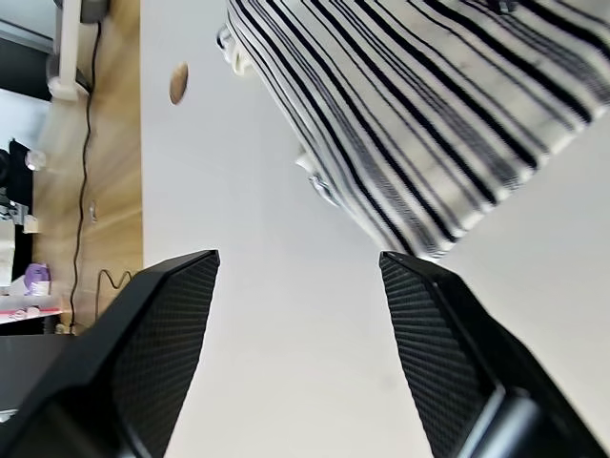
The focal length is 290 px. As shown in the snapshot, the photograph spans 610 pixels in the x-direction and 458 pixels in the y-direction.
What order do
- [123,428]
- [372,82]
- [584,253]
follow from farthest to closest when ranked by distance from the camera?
[372,82], [584,253], [123,428]

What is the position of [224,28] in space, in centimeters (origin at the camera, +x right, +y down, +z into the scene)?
(-7.6, -20.0, 26.6)

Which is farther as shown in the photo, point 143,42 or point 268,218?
point 143,42

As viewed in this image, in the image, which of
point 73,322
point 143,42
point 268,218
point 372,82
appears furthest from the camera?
point 73,322

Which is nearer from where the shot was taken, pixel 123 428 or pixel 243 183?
pixel 123 428

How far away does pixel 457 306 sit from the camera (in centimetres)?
6.3

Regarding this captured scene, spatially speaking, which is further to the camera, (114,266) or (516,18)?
(114,266)

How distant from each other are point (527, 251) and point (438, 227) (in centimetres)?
3.5

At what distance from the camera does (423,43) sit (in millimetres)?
142

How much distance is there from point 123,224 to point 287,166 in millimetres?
393

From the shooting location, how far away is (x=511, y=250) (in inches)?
4.76

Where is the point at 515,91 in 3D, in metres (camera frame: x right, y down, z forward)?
(0.084, -0.063, 0.117)

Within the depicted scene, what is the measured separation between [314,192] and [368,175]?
4.5cm

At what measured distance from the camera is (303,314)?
0.200m

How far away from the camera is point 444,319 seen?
2.42 inches

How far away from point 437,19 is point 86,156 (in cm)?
80.0

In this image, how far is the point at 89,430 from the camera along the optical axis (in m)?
0.048

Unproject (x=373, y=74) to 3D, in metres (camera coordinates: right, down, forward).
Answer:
(0.036, -0.094, 0.159)

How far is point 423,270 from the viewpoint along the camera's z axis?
0.252 ft

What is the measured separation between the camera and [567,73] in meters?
0.106

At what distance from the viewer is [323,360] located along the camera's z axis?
187 millimetres

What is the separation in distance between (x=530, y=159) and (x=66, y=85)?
838mm

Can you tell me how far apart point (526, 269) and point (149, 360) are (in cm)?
13.6
